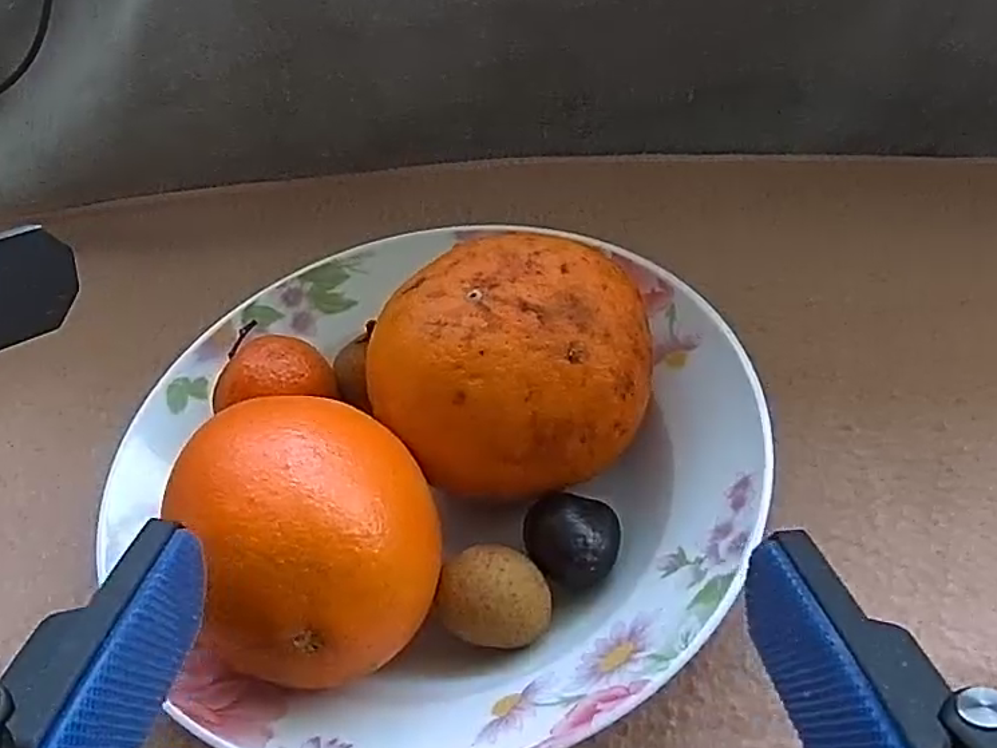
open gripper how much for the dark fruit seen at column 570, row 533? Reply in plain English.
About 0.02 m across.
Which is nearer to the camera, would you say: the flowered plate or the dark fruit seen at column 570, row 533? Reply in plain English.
Pretty sure it's the flowered plate.
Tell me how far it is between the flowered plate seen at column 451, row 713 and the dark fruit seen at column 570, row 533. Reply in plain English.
Around 0.05 m.
